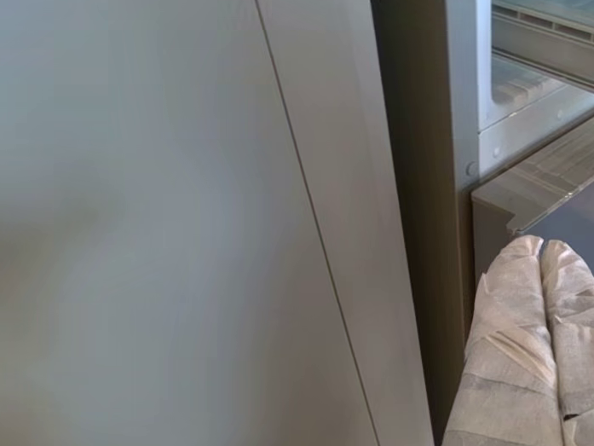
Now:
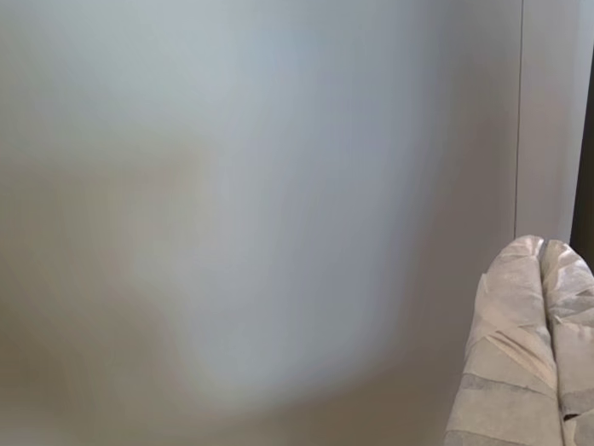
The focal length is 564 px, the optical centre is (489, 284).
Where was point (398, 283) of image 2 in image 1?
[203, 421]
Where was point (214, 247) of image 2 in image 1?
out of view
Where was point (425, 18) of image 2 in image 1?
[133, 117]
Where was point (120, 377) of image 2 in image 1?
out of view
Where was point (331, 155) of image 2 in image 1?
[40, 312]
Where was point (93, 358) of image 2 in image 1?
out of view
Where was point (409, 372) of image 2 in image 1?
out of view
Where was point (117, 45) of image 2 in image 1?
out of view
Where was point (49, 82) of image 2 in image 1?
out of view
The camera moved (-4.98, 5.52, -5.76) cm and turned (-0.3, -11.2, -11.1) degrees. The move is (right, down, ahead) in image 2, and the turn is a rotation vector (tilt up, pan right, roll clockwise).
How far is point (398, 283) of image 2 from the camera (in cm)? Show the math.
In image 1: (203, 421)
Lens distortion: small
Without the rotation = (203, 421) rotated by (0.3, 11.2, 11.1) degrees = (312, 364)
Parallax in x = 312 − 398 = -86 px
Pixels from centre = 312 − 489 = -177 px
Depth = (focal length × move right − pixels from centre × move ahead) ÷ parallax = (564 × (-4.98) − (-177) × (-5.76)) ÷ (-86) = (-2808.72 − 1019.52) ÷ (-86) = -3828.24 ÷ (-86) = 44.5 cm
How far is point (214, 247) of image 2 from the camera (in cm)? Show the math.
In image 1: out of view, so can't triangulate
Depth by eye ≈ 33.2 cm
